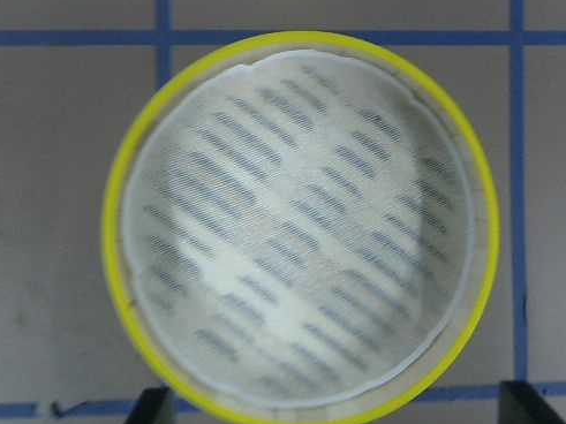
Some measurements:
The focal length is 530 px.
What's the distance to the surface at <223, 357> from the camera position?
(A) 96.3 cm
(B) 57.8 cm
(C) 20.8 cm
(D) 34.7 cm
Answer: D
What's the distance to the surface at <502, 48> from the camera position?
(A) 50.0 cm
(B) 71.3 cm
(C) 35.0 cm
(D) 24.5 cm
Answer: C
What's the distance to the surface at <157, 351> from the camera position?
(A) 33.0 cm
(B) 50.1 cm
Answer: A
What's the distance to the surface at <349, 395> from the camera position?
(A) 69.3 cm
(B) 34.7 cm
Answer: B
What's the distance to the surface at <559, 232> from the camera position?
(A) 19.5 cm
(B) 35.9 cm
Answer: B
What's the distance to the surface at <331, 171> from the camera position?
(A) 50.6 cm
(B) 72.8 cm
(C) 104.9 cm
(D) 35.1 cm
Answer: D
